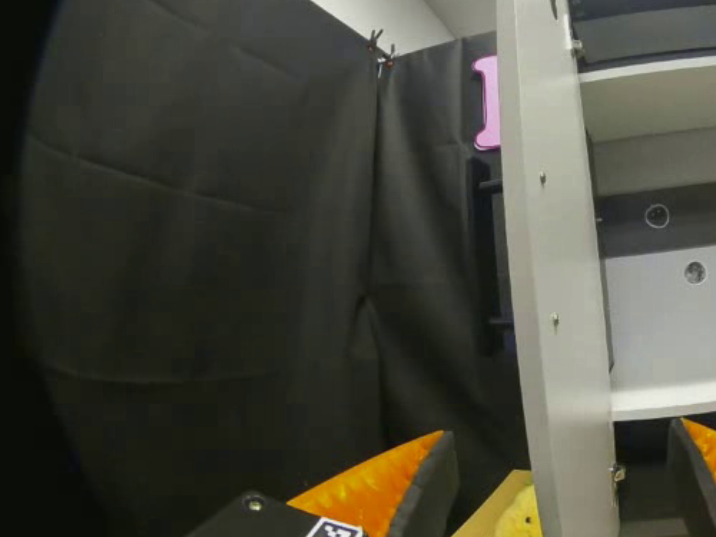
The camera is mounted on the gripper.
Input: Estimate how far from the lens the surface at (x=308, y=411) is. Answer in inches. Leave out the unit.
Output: 49.2
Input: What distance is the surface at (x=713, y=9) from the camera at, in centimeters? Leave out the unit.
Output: 42.8
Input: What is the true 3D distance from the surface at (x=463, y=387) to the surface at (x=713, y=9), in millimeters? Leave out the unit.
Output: 1210
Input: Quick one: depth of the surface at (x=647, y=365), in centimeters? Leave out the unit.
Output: 61.1
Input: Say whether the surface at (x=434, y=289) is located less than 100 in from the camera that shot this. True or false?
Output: True.
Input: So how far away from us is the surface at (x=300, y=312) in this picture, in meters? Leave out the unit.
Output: 1.298
